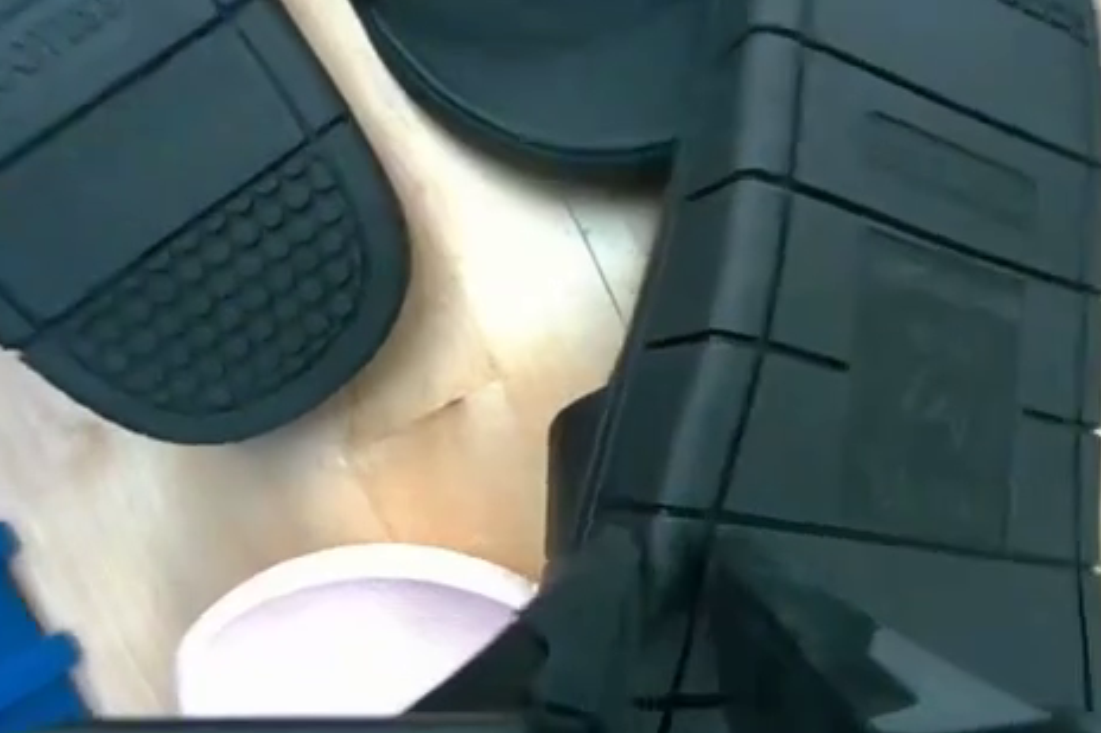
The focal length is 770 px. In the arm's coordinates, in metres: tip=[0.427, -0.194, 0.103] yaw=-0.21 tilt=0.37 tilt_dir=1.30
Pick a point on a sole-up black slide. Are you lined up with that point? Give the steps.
Sole-up black slide: pixel (107, 167)
Going straight down, the gripper lands at: (673, 558)
Gap right in the picture ≈ -0.105 m
Gap up in the picture ≈ 0.070 m
Picture right, in the arm's axes = (cos(yaw), sin(yaw)) = (cos(-0.21), sin(-0.21)) = (0.978, -0.208)
Picture up, in the arm's axes = (-sin(yaw), cos(yaw)) = (0.208, 0.978)
Move = gap right × picture right + gap up × picture up = -0.105 × (0.978, -0.208) + 0.070 × (0.208, 0.978) = (-0.088, 0.090) m
New position = tip + move = (0.427, -0.194) + (-0.088, 0.090) = (0.339, -0.104) m
Length of the move = √((-0.088)² + 0.090²) = 0.126 m
Lined up (within 0.02 m)? 0.126 ≥ 0.02, so no
